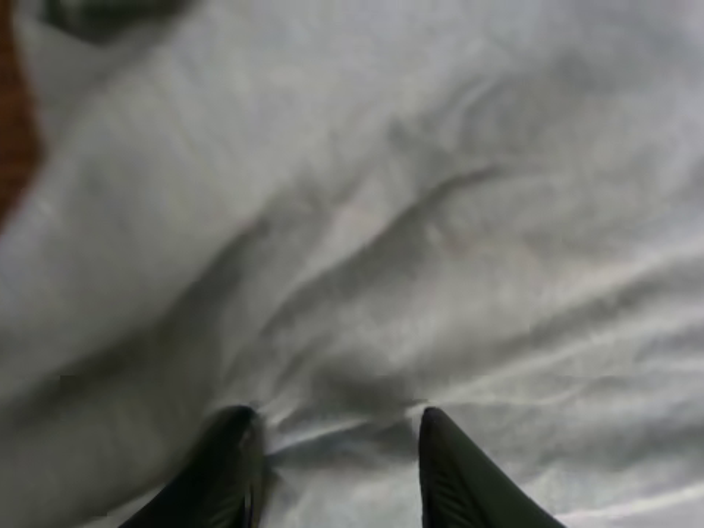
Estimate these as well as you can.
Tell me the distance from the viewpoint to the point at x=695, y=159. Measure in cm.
Along the camera's viewing axis, the point at x=695, y=159 is 11.2 centimetres out.

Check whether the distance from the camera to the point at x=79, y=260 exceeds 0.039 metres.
yes

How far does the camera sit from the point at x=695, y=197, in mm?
The camera sees the point at x=695, y=197 at a depth of 113 millimetres.

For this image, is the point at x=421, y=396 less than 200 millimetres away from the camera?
yes

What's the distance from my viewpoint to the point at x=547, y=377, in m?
Measured from the camera, the point at x=547, y=377 is 0.111 metres away.

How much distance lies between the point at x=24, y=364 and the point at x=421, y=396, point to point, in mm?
The actual distance between the point at x=24, y=364 and the point at x=421, y=396 is close to 82 millimetres.

